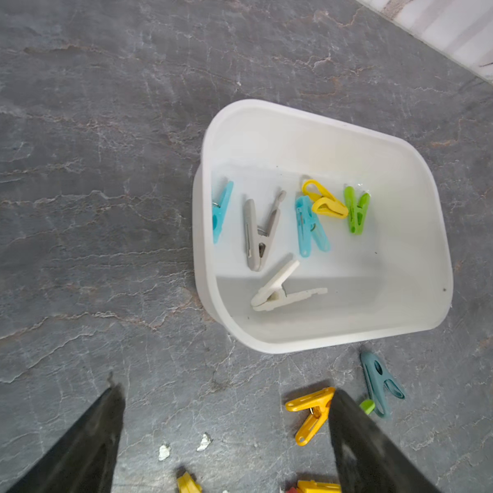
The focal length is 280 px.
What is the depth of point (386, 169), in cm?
28.4
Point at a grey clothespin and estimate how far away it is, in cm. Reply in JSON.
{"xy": [259, 238], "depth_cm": 23.5}
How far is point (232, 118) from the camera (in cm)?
19.2
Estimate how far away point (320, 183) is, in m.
0.291
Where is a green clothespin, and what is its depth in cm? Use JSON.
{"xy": [358, 209], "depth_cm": 29.8}
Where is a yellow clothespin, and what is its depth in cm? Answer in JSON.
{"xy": [328, 206], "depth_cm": 26.6}
